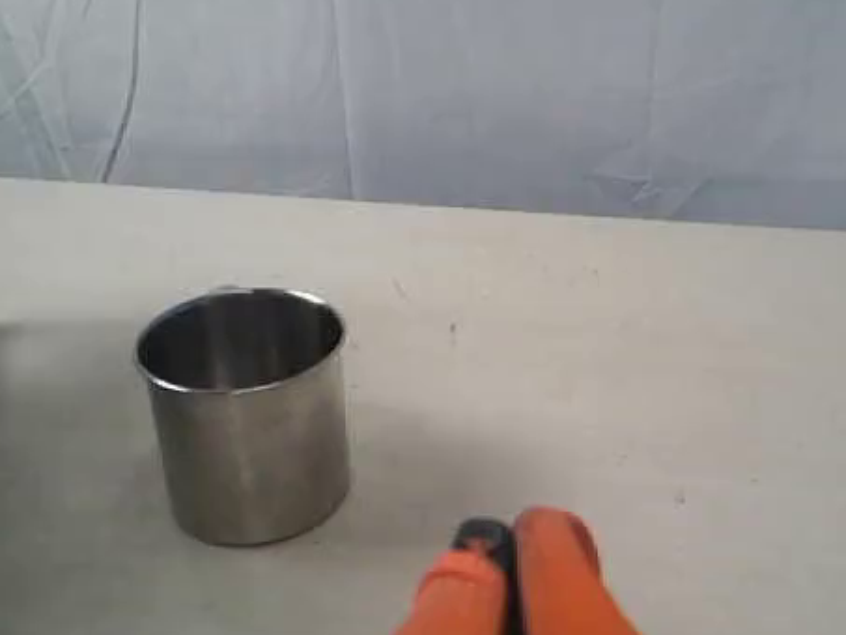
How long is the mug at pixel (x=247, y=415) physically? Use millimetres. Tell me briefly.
Around 117 mm long.
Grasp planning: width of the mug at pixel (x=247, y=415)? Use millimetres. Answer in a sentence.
That'd be about 77 mm.
